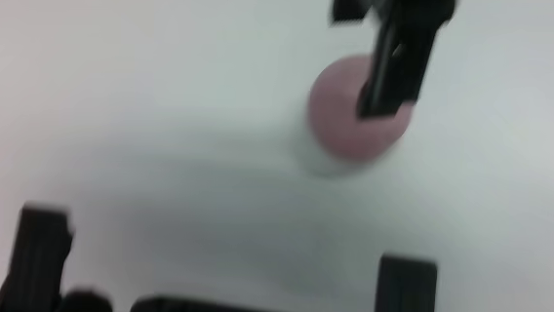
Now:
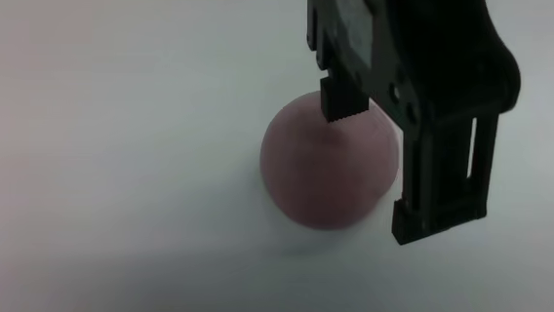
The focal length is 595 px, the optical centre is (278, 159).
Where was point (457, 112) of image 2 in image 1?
moved
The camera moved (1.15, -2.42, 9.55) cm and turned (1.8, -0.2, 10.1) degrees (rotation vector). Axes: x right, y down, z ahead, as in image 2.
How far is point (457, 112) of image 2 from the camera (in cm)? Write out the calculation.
In image 1: it moved, so can't triangulate
Estimated depth ≈ 13.9 cm
